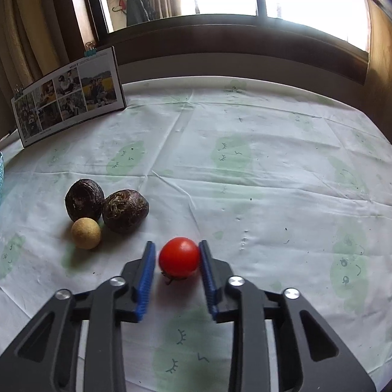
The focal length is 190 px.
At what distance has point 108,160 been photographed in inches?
8.25

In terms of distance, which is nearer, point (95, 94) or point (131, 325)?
point (131, 325)

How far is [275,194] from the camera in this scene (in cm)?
15.8

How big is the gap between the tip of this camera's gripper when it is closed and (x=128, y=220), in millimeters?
43

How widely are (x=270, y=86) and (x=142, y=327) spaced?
1.429 ft

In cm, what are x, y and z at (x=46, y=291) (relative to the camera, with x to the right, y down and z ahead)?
(-12.6, 8.3, 10.4)

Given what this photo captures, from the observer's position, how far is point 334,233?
12.6 cm

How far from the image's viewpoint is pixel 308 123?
0.801ft

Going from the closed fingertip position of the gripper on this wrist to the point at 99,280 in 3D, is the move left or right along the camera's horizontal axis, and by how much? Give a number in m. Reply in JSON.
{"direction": "left", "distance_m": 0.059}

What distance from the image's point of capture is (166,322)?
96 millimetres

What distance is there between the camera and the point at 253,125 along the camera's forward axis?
0.237 meters

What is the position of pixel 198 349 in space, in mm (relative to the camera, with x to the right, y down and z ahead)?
(4, 93, 84)

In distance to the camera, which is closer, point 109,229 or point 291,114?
point 109,229

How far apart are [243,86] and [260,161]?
0.240 m

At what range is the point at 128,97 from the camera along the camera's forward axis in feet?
1.166

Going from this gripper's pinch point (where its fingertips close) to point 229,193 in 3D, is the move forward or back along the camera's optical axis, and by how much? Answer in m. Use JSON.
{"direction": "forward", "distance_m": 0.034}

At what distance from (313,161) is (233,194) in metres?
0.117

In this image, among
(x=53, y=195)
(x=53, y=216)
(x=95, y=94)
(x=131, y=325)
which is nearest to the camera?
(x=131, y=325)

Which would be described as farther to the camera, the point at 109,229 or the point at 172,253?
the point at 109,229

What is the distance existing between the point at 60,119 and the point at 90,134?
0.133m

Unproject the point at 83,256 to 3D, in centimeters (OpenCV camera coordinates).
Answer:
(-9.3, 5.1, 12.7)

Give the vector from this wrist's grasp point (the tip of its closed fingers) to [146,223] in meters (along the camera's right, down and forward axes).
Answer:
(-0.028, -0.016, 0.019)

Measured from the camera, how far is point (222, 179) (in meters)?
0.174

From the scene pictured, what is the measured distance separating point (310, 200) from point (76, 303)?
18.8 cm

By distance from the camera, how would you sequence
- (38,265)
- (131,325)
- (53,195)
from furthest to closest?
1. (53,195)
2. (38,265)
3. (131,325)

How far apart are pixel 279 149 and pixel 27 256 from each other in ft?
0.999

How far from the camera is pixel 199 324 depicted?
0.311 ft
